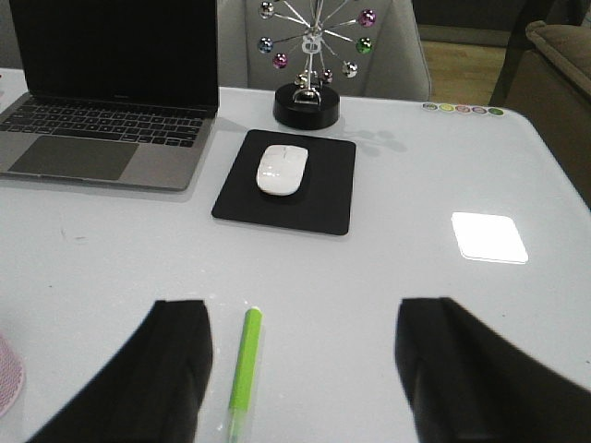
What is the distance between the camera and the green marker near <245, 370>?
~37.9 cm
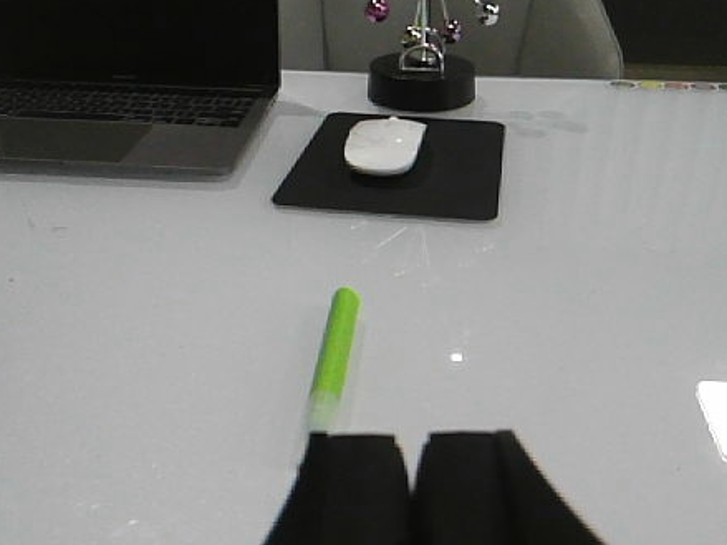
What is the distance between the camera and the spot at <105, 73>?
~81.6 cm
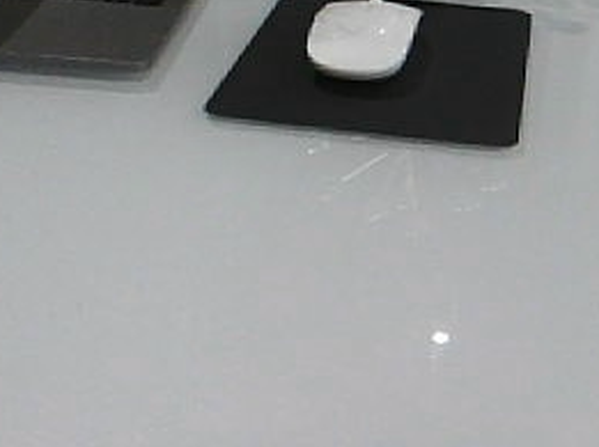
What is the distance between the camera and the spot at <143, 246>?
~47.6 cm
